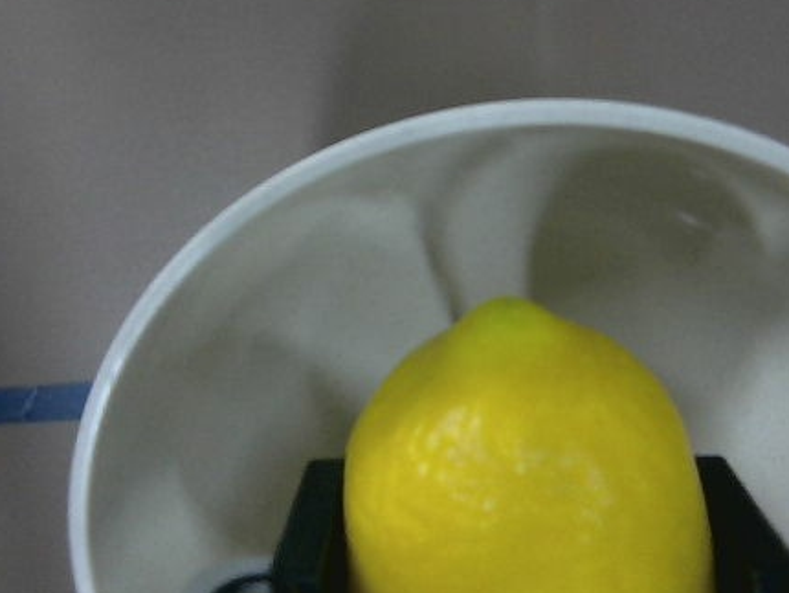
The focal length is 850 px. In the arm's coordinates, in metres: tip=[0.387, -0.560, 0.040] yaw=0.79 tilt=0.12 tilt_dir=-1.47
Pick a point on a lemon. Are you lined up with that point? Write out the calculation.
Lemon: at (523, 485)
Spot straight below the gripper: (515, 400)
Offset right in the image ≈ 0.002 m
Offset up in the image ≈ 0.026 m (as if seen from straight overhead; perspective puts the point's pixel below the landing spot)
Image right, in the arm's axes = (cos(yaw), sin(yaw)) = (cos(0.79), sin(0.79)) = (0.704, 0.710)
Image up, in the arm's axes = (-sin(yaw), cos(yaw)) = (-0.710, 0.704)
Move = offset right · image right + offset up · image up = 0.002 · (0.704, 0.710) + 0.026 · (-0.710, 0.704) = (-0.017, 0.020) m
New position = tip + move = (0.387, -0.560) + (-0.017, 0.020) = (0.370, -0.540) m
Distance to move = √((-0.017)² + 0.020²) = 0.026 m
Lined up (within 0.02 m)? 0.026 ≥ 0.02, so no
